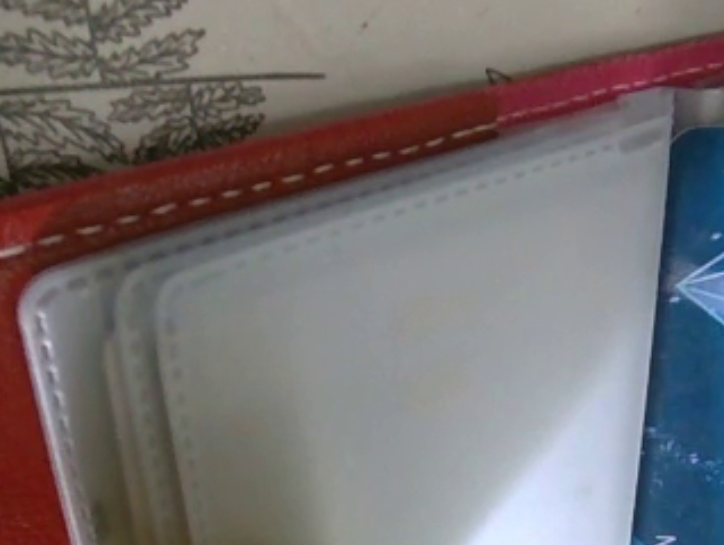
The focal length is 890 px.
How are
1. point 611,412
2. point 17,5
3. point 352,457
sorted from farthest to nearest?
point 611,412, point 352,457, point 17,5

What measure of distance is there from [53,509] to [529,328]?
51mm

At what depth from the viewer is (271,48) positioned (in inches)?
2.92

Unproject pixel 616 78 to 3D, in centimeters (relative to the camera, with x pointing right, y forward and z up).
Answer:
(2.6, 9.5, 1.9)

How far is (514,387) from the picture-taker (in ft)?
0.309

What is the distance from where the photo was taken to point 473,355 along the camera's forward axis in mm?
89

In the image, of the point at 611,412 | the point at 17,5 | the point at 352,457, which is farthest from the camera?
the point at 611,412

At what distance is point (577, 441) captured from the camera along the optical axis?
0.104 m

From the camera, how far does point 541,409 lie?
0.098 meters

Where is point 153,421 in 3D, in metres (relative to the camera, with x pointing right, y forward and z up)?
(-0.017, 0.069, -0.012)

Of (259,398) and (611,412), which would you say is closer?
(259,398)

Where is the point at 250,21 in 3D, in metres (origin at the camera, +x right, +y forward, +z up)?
(-0.009, 0.073, 0.020)

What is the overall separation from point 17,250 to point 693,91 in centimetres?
7.3

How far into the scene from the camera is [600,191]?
93 mm

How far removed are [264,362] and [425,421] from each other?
0.070 feet

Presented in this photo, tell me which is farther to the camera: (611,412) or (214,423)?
(611,412)

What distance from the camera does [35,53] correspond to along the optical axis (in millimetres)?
63

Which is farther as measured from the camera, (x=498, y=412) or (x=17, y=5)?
(x=498, y=412)

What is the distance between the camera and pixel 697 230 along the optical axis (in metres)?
0.101

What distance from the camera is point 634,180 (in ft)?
0.315
